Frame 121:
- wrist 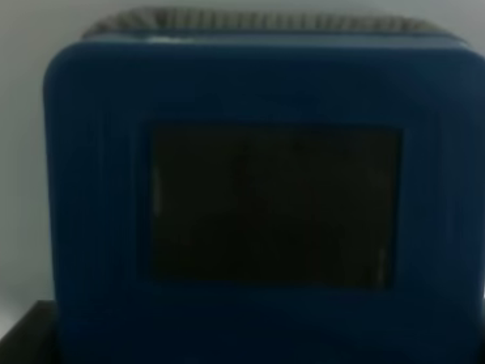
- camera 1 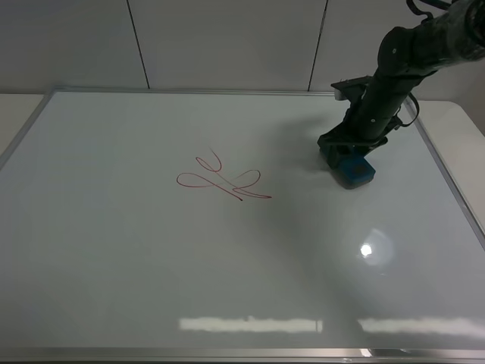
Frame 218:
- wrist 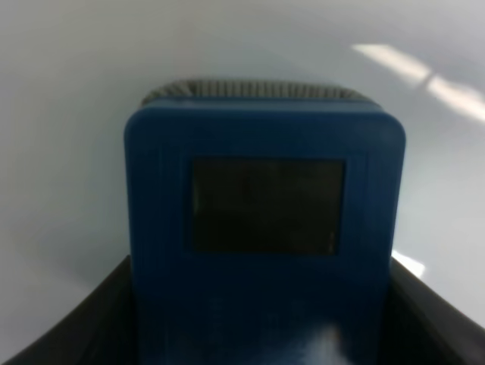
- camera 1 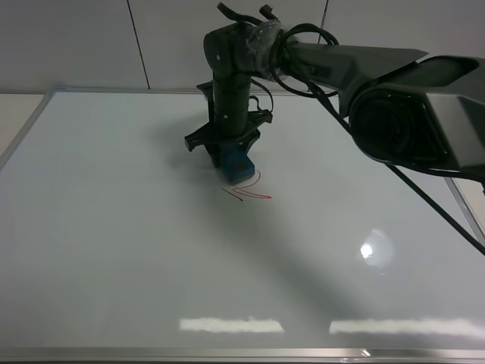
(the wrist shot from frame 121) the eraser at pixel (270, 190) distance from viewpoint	95 millimetres
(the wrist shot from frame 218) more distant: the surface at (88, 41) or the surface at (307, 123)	The surface at (88, 41)
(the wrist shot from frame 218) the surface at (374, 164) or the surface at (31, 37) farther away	The surface at (31, 37)
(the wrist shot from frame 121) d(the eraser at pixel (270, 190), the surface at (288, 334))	18 millimetres
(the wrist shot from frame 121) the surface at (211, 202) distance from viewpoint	95 millimetres
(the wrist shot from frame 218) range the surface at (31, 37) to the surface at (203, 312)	78 millimetres
